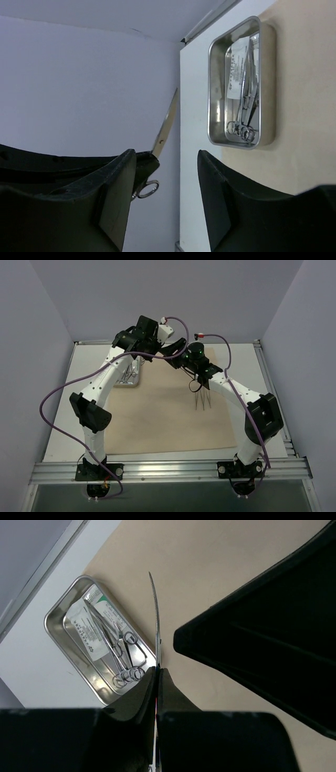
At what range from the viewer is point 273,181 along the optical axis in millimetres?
365

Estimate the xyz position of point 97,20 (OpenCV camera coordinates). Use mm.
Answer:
(-213, -320, 626)

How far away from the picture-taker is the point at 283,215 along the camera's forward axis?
0.043 metres

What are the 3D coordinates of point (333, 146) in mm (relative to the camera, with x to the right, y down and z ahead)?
(225, 28, 277)

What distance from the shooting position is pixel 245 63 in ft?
1.387

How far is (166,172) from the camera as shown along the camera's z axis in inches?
29.41

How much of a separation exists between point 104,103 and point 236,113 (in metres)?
0.419

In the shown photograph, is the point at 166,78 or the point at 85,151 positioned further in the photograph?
the point at 166,78

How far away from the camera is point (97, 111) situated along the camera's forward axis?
0.665 meters

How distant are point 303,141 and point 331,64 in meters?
0.115

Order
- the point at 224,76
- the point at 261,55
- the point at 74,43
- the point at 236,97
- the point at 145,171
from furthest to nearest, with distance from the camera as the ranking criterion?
the point at 74,43 > the point at 224,76 > the point at 236,97 > the point at 261,55 > the point at 145,171

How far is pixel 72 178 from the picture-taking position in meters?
0.149

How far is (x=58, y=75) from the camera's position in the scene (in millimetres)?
624

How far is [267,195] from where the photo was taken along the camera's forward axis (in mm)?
65

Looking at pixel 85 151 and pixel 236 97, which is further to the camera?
pixel 85 151

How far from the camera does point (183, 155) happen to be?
71.2 centimetres

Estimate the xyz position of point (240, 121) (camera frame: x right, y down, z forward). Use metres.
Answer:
(0.157, -0.007, 0.441)

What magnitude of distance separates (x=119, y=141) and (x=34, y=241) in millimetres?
660

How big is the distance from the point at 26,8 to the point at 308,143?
2.398 ft

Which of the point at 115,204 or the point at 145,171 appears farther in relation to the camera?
the point at 145,171

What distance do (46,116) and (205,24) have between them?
21.80 inches

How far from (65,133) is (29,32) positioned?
0.311 m

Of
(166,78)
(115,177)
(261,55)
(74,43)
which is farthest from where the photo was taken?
(166,78)
